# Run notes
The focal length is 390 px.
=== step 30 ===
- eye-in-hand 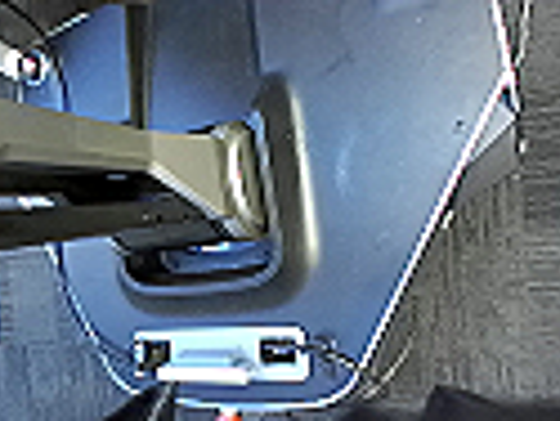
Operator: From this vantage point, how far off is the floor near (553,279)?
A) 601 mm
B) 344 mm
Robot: A
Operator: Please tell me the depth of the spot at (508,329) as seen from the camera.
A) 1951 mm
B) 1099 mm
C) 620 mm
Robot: C
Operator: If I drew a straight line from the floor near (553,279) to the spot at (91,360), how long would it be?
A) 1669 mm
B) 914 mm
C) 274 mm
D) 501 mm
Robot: B
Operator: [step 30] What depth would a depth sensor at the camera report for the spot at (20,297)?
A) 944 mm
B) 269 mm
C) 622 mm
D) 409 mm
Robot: A
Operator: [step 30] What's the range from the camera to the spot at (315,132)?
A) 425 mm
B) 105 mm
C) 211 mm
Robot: A
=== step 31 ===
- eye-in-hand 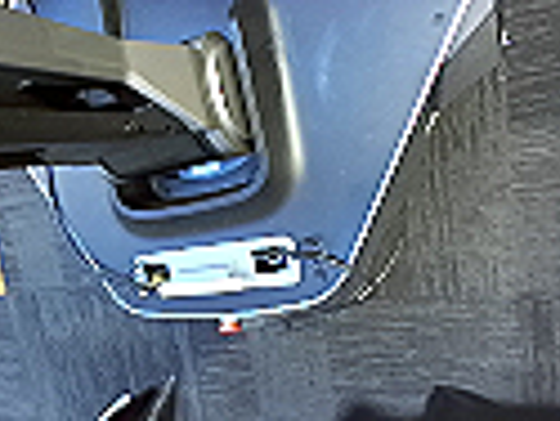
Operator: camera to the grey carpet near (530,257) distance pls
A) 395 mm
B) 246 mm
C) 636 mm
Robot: C
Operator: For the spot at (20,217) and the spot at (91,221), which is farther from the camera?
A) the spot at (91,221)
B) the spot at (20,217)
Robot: B
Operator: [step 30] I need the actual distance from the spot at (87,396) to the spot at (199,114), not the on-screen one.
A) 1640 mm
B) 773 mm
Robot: B
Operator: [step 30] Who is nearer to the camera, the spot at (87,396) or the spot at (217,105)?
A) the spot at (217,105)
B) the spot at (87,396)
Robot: A
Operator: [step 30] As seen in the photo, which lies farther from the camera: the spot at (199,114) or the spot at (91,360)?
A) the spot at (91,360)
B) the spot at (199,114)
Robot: A
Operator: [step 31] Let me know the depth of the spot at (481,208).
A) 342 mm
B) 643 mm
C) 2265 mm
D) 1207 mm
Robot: B
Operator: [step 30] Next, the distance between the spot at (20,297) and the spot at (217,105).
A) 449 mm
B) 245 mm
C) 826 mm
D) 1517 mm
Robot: C
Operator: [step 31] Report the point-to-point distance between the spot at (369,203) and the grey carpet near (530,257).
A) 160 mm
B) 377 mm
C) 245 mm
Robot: B
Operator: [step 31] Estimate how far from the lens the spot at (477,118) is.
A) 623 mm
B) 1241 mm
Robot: A
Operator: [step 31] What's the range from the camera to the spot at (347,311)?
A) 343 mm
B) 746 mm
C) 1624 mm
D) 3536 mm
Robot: B
